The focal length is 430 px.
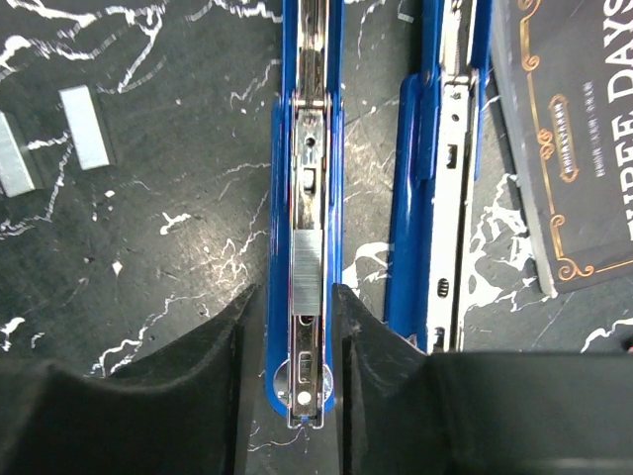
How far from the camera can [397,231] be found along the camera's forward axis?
19.9 centimetres

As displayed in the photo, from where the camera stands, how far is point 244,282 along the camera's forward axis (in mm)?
205

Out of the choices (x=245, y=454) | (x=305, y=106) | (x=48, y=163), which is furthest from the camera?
(x=48, y=163)

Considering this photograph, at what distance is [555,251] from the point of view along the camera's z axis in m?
0.200

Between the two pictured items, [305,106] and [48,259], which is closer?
[305,106]

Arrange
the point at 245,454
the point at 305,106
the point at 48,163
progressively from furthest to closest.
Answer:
the point at 48,163 > the point at 305,106 > the point at 245,454

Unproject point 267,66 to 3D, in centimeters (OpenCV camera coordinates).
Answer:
(-2.2, -7.7, 19.3)

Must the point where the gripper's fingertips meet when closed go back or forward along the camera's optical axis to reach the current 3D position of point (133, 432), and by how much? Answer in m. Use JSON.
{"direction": "back", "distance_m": 0.097}

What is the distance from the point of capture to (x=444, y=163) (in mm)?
176

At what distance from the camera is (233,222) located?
20.1 cm

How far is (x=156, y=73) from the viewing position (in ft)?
0.628

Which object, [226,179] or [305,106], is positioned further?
[226,179]

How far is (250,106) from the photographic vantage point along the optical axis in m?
0.195

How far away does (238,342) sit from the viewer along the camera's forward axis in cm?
10.8

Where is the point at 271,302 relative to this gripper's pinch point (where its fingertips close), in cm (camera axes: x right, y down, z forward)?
(-1.3, 1.1, 4.8)

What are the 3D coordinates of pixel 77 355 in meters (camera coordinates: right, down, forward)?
(-0.116, 0.057, 0.206)

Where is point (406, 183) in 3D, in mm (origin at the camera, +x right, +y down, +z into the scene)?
(41, -24, 192)

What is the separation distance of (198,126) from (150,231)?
53mm

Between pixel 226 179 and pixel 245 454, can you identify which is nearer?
pixel 245 454

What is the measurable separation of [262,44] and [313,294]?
113 millimetres

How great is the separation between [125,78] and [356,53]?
10.4 cm

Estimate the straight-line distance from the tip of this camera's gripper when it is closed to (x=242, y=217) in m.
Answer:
0.065

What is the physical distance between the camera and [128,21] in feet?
0.617

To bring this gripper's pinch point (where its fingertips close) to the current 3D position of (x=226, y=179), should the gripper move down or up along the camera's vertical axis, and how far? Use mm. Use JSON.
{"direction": "up", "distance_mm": 46}

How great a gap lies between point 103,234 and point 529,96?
0.665 feet

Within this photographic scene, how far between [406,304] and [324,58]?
112 mm

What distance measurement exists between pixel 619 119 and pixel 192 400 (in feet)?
0.707
